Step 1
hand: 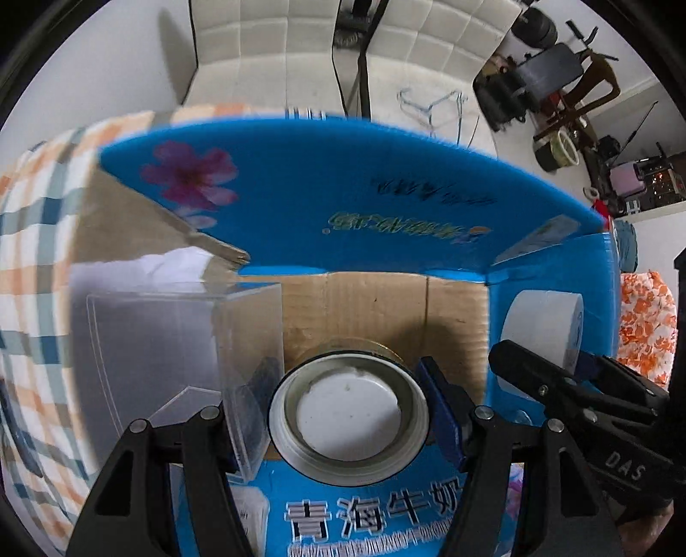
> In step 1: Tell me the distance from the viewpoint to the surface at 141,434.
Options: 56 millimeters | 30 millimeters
56 millimeters
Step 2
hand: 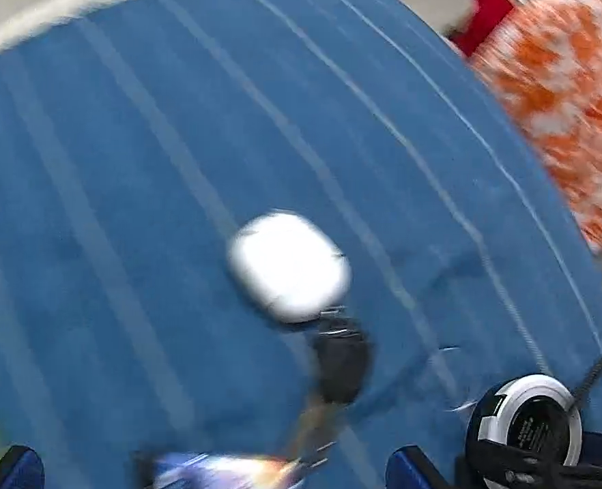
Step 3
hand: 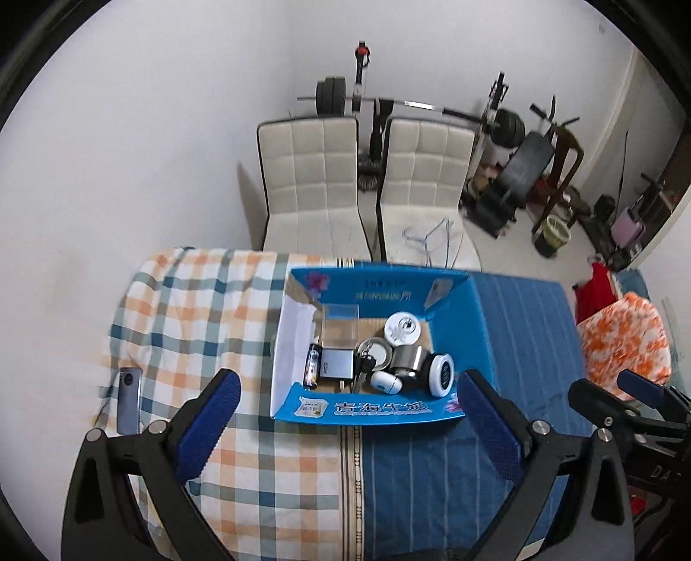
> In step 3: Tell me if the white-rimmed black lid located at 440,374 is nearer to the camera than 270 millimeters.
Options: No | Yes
No
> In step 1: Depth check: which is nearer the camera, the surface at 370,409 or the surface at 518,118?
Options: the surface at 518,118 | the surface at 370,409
the surface at 370,409
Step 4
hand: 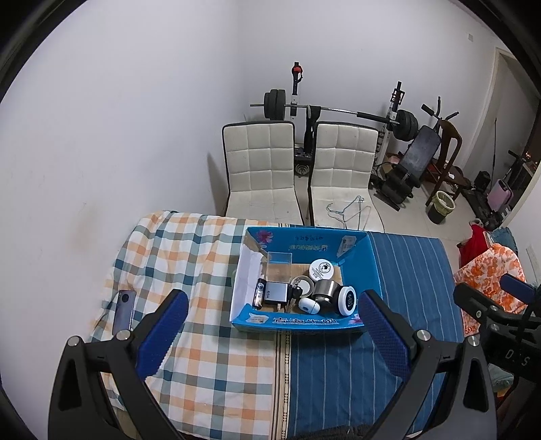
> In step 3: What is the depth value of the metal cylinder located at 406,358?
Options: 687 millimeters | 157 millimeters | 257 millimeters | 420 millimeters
420 millimeters
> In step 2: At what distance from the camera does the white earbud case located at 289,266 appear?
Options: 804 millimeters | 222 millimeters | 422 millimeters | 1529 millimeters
222 millimeters
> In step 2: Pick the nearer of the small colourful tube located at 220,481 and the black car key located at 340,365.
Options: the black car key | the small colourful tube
the small colourful tube
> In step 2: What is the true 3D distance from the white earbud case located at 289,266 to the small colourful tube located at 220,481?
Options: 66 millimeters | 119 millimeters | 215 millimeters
119 millimeters
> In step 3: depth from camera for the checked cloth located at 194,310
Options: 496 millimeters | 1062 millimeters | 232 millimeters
496 millimeters
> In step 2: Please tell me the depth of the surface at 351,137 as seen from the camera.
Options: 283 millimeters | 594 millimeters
283 millimeters
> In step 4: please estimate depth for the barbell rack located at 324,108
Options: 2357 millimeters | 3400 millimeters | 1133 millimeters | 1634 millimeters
1634 millimeters
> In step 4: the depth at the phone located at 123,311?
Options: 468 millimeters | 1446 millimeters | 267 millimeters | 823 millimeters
468 millimeters
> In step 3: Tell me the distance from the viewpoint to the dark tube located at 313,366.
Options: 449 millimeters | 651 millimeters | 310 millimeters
449 millimeters
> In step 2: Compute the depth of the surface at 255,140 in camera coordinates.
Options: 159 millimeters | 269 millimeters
269 millimeters
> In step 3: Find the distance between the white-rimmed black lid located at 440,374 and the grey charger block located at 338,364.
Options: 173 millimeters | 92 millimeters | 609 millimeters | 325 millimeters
173 millimeters
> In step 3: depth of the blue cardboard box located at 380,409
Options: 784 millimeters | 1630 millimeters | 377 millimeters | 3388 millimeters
377 millimeters
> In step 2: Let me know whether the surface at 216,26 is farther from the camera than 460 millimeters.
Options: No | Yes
No
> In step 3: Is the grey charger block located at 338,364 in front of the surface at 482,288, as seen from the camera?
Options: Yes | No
Yes
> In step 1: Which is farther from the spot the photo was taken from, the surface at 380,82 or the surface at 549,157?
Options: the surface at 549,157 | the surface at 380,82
the surface at 549,157
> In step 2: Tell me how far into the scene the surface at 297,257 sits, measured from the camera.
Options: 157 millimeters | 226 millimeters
226 millimeters
